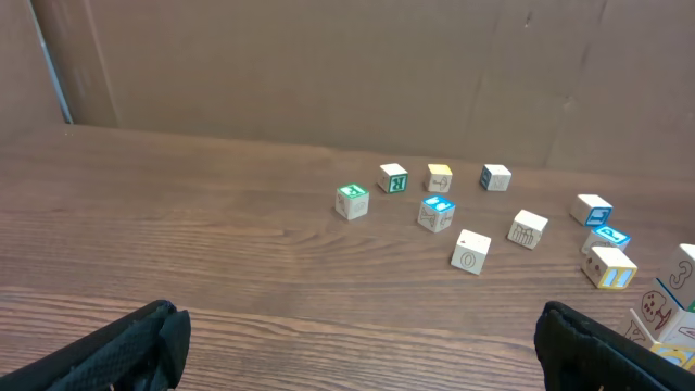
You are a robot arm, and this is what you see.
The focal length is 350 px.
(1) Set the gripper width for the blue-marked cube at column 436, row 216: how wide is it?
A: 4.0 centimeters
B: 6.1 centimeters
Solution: A
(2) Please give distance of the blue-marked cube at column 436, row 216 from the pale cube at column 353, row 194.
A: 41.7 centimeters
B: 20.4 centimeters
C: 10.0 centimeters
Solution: C
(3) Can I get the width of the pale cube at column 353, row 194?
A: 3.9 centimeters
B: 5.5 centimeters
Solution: A
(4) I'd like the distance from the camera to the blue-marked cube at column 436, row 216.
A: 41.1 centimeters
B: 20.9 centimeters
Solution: A
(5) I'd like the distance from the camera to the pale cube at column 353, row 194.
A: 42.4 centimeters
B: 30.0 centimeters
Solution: A
